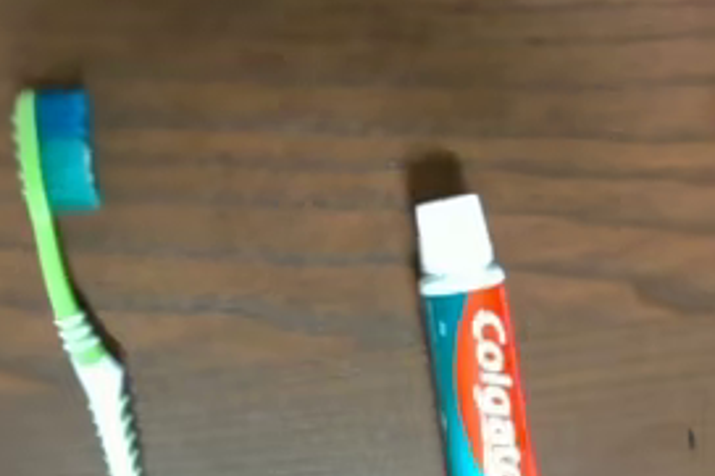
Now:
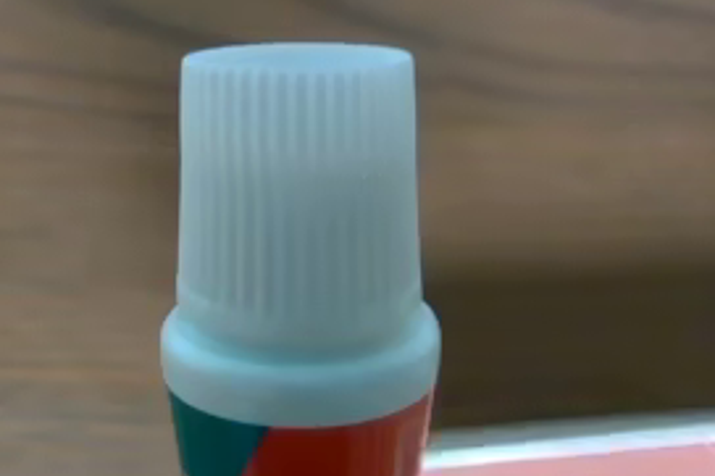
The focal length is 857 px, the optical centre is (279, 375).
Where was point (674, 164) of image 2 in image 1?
out of view
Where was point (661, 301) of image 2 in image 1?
out of view
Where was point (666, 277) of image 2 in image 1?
out of view
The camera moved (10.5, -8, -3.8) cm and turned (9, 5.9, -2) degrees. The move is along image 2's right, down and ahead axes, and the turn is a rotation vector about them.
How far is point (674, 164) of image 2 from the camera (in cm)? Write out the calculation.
In image 1: out of view, so can't triangulate
Depth ≈ 32.2 cm
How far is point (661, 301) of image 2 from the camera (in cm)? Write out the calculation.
In image 1: out of view, so can't triangulate
Depth ≈ 32.0 cm
